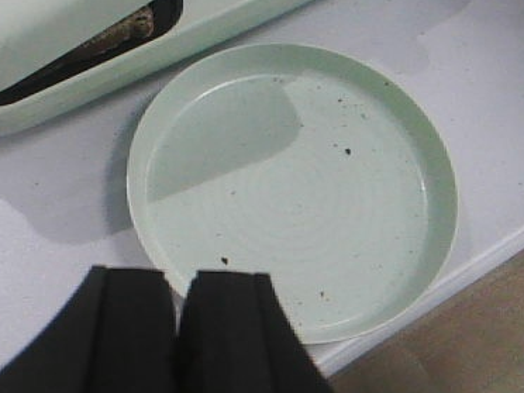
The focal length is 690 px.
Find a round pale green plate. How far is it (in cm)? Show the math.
Pixel: (285, 162)
Edge pixels: (138, 126), (449, 247)
Apparent size = sqrt((449 - 138)^2 + (247 - 126)^2) = 334 px
True size: about 18.5 cm
Depth = focal length * true size / apparent size = 690 * 18.5 / 334 = 38.2 cm
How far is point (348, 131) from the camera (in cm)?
41.8
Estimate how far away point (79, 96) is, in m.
0.382
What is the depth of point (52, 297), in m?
0.373
